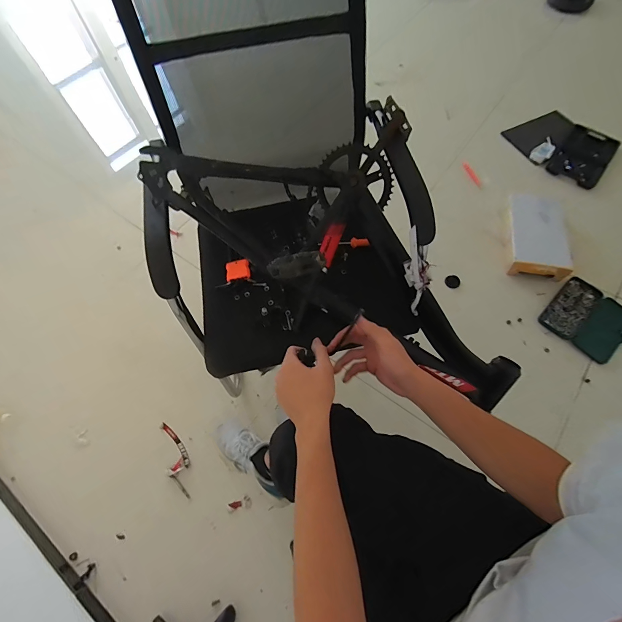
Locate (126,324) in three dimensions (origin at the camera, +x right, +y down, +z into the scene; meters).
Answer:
(-0.691, 0.050, 1.253)

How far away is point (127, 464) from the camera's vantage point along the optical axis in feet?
3.445

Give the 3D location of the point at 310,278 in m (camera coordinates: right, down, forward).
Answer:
(-0.001, -0.068, 0.706)

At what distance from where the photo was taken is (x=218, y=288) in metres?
0.753

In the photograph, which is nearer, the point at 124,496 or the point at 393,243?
the point at 393,243

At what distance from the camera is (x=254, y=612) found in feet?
2.866

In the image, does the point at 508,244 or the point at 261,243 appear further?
the point at 508,244

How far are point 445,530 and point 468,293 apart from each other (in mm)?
967

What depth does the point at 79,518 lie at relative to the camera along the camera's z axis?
0.992m

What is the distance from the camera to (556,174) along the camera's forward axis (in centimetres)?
148.2

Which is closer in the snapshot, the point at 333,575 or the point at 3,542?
the point at 333,575

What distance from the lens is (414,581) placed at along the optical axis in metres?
0.419

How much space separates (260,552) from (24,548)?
615mm

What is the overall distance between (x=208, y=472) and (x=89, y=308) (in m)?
0.790

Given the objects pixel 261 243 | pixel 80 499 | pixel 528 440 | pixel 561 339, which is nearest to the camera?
pixel 528 440

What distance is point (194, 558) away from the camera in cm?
94.4

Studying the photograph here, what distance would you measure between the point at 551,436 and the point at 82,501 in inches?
57.19

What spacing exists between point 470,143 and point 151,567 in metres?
2.109

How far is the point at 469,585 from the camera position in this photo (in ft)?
1.309

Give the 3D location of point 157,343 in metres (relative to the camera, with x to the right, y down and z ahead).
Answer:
(-0.547, 0.117, 1.194)

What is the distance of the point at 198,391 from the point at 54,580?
572mm

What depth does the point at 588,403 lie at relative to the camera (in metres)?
1.065

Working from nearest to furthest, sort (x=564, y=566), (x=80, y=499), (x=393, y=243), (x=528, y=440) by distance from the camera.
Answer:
(x=564, y=566)
(x=528, y=440)
(x=393, y=243)
(x=80, y=499)
